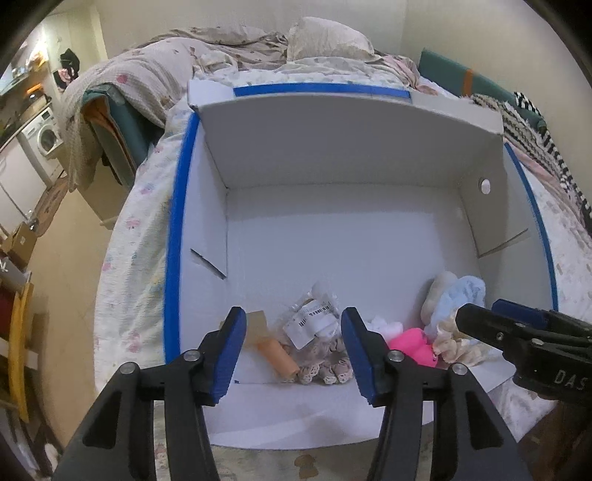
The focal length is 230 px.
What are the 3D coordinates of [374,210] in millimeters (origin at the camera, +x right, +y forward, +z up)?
(94, 253, 48)

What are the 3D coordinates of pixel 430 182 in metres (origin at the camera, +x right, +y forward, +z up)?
(0.186, 0.260, 0.094)

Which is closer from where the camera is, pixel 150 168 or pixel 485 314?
pixel 485 314

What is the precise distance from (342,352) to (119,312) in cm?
26.5

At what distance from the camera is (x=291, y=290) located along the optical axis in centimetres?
22.4

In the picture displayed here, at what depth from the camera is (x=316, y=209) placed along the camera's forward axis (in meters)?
0.252

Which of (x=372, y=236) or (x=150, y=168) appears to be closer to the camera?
(x=372, y=236)

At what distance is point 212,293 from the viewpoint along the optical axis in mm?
179

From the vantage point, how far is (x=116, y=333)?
20.6cm

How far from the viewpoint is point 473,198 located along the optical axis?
0.241 meters

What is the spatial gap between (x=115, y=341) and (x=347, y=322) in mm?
272

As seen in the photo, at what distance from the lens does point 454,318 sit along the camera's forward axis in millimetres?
147

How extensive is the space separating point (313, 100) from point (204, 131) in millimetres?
94

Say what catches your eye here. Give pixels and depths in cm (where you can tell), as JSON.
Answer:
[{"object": "white cardboard box", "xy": [333, 163], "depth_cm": 22.8}, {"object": "barcode label", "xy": [314, 320], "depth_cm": 19.6}, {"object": "washing machine", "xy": [44, 137]}, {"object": "cream scrunchie", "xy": [455, 344], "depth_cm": 14.4}, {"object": "striped knit cloth", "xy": [536, 137]}, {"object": "orange tube", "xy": [277, 355], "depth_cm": 18.4}]

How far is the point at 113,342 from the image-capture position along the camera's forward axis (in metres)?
0.200

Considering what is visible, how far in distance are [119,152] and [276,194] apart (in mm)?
375

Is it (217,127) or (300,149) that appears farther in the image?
(300,149)

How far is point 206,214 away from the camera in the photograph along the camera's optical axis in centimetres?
17.6
